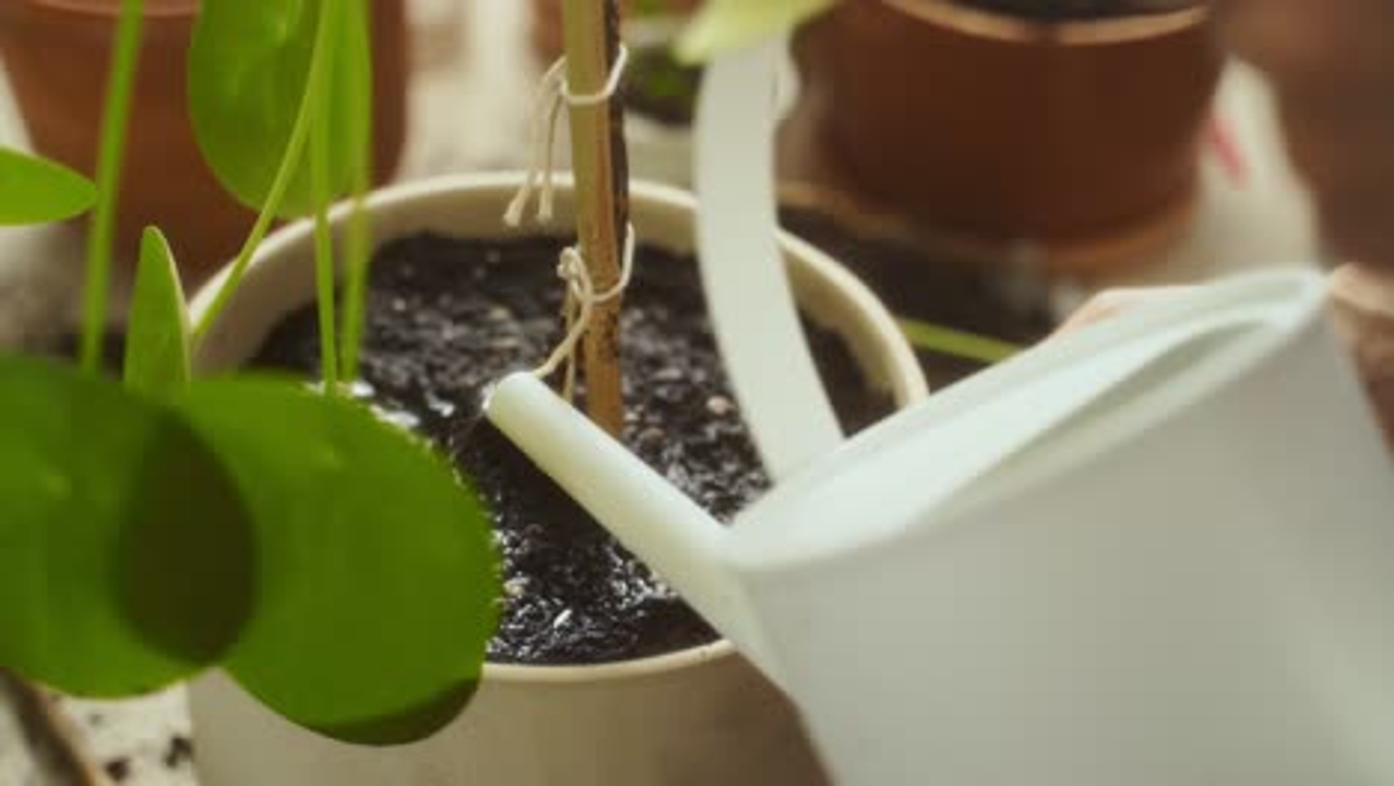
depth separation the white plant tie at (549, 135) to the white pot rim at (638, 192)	0.114 m
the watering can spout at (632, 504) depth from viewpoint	0.530 m
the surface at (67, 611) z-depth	0.507 m
